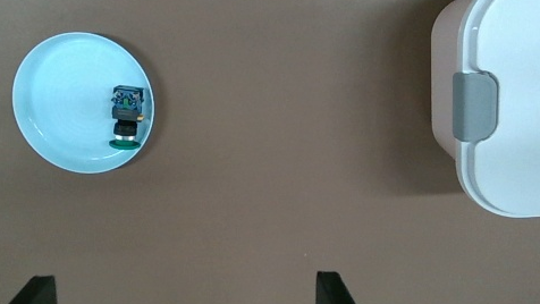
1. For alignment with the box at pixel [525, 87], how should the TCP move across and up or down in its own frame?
right by 28.8 cm, then up by 6.6 cm
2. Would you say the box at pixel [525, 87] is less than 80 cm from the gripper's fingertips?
yep
